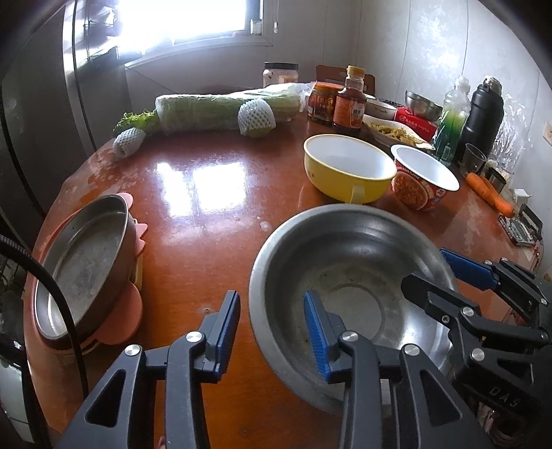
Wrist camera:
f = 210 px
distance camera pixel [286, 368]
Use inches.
about 3.3 inches
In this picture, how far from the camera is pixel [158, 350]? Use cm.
about 7.0 centimetres
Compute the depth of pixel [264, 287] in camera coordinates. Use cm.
about 11.7 centimetres
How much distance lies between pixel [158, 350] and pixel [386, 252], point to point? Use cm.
about 16.7 centimetres
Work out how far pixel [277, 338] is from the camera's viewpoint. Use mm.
about 103 millimetres
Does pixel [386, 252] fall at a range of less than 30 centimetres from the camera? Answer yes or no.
yes
